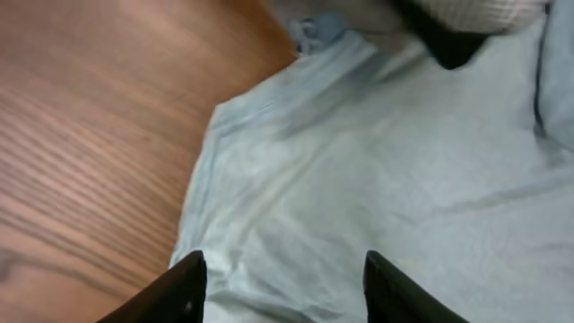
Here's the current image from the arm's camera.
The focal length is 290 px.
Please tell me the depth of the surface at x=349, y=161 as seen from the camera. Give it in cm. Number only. 22.0
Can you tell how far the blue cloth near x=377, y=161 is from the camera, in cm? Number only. 22.3
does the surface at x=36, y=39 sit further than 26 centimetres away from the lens no
